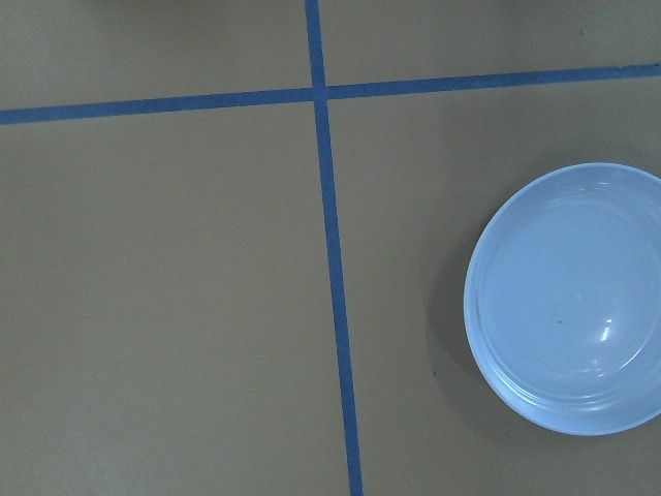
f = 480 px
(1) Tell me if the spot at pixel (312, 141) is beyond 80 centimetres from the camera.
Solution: nope
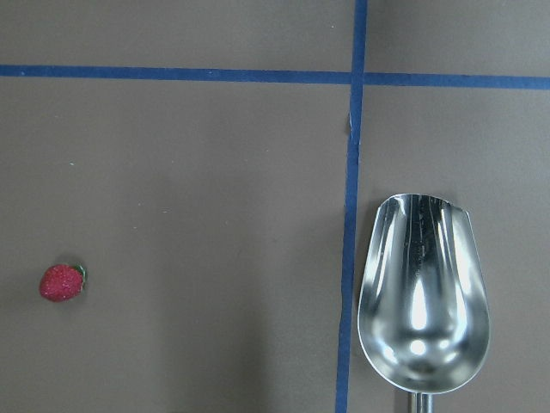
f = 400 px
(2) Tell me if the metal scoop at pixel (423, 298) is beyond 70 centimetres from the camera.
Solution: nope
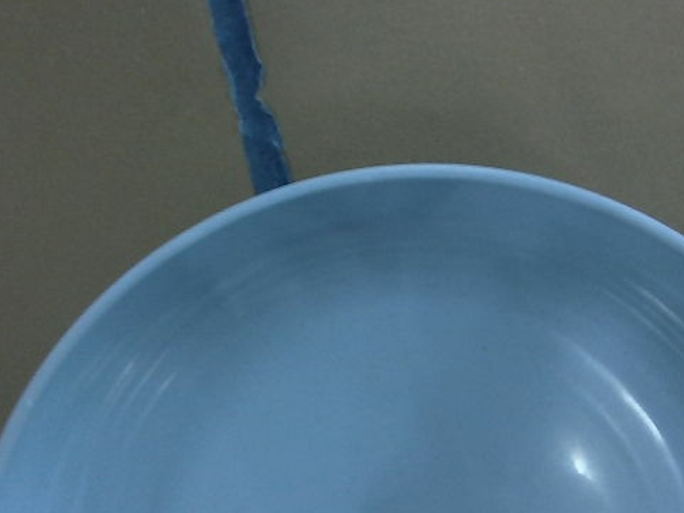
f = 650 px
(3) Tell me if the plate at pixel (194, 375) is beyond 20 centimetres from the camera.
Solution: nope
